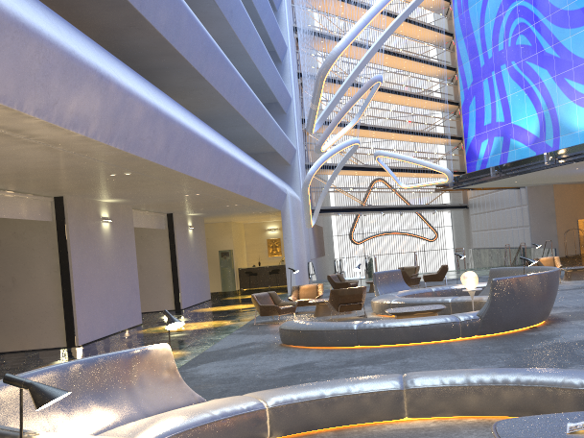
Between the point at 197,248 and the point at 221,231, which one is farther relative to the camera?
the point at 221,231

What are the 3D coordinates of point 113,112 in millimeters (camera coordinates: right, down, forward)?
(-2438, -1451, 11949)

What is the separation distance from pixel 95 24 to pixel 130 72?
15.1 feet

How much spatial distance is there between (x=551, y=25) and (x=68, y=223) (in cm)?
2358

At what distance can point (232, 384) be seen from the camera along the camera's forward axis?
38.2ft

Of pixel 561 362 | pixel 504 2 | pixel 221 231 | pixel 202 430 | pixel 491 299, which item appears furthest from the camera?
pixel 221 231

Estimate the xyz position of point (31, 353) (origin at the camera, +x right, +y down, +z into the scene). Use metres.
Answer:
(-5.69, 2.96, 19.01)

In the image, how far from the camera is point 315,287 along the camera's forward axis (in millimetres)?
23804

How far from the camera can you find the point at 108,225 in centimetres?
2277

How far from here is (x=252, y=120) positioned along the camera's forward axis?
2836 centimetres

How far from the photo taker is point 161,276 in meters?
30.5

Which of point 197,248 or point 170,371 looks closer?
point 170,371

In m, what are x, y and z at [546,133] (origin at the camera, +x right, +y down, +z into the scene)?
(10.98, -3.72, 36.16)

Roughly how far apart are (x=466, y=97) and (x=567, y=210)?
421 inches

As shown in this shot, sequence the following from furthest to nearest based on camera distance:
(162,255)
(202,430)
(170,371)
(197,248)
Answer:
1. (197,248)
2. (162,255)
3. (170,371)
4. (202,430)

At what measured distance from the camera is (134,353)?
781 centimetres

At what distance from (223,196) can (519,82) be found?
19220mm

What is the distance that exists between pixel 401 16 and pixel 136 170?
59.0 feet

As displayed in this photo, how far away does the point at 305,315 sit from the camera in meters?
22.5

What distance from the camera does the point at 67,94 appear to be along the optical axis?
10.2 metres

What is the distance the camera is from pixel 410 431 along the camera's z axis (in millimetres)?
7704

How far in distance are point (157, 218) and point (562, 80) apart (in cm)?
1749

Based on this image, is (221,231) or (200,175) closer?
(200,175)
